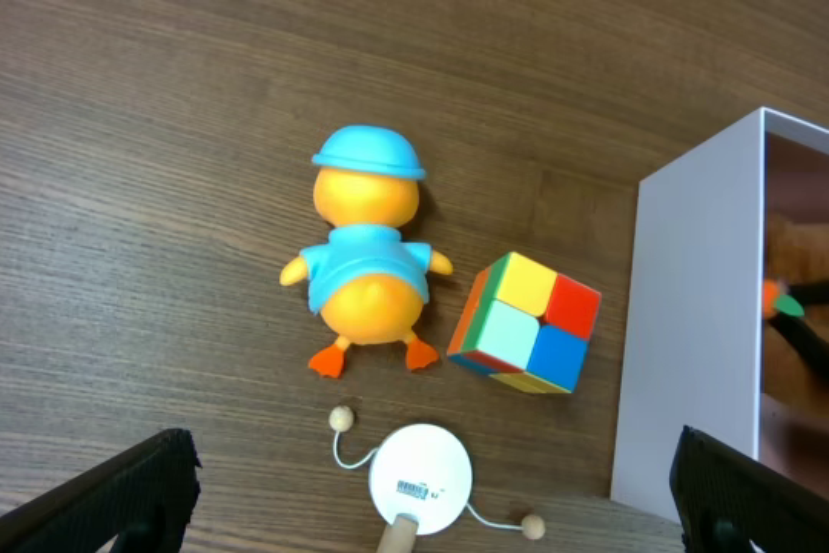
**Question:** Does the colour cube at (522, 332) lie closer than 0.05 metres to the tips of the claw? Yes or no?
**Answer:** no

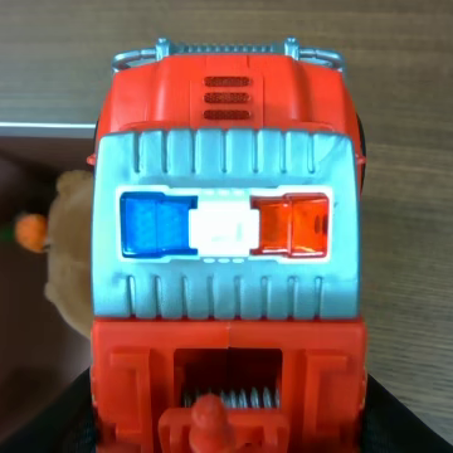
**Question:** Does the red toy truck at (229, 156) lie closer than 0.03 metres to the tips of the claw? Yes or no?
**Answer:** no

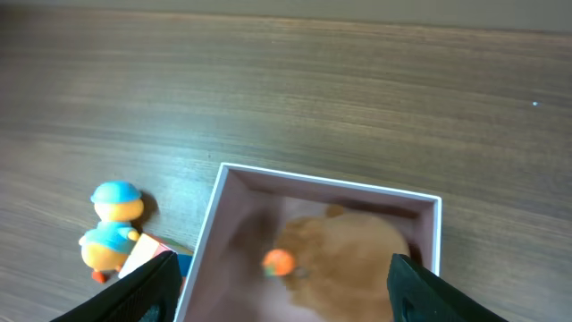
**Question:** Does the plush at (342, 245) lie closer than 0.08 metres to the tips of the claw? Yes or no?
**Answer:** no

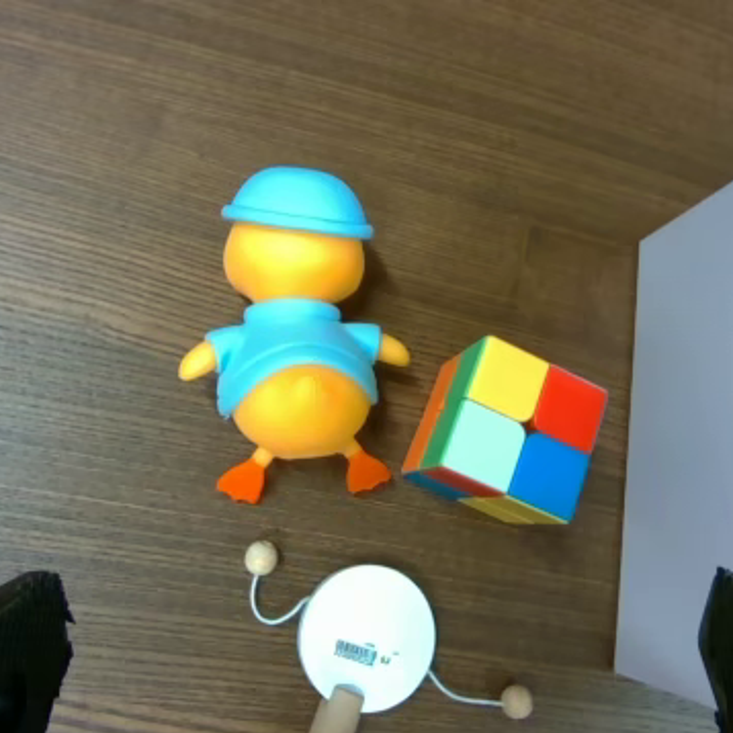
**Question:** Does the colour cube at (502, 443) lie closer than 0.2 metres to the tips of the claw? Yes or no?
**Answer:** yes

